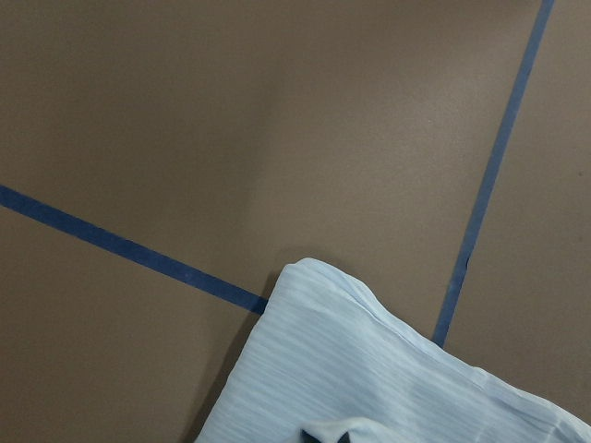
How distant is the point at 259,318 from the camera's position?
0.25m

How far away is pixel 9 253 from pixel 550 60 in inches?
15.39

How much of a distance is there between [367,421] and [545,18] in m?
0.33

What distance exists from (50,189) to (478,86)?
290 millimetres

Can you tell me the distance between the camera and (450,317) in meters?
0.29

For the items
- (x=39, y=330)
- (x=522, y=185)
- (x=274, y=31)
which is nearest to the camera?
(x=39, y=330)

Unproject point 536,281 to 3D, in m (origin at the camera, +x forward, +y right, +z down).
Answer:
(0.308, 0.172, 0.042)

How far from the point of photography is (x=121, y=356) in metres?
0.23

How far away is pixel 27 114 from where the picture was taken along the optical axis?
23.5cm

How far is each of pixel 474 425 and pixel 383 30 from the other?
27.0 centimetres

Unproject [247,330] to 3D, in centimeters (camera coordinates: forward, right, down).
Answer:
(25.1, -2.9, 6.2)

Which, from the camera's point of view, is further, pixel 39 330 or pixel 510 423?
pixel 510 423

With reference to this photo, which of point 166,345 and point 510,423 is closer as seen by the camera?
point 166,345

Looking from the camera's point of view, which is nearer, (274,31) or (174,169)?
(174,169)

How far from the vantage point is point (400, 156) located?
0.957ft

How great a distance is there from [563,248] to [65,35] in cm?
36.1

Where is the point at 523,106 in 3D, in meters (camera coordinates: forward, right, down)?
(0.320, 0.170, -0.088)

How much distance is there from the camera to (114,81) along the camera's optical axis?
0.25 metres

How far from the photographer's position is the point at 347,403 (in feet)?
0.84

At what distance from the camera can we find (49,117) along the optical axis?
0.779ft

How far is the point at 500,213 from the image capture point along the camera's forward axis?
30.7 centimetres

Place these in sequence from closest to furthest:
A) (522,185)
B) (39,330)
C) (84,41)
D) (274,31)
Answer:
(39,330), (84,41), (274,31), (522,185)

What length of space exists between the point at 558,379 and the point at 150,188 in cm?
30.5
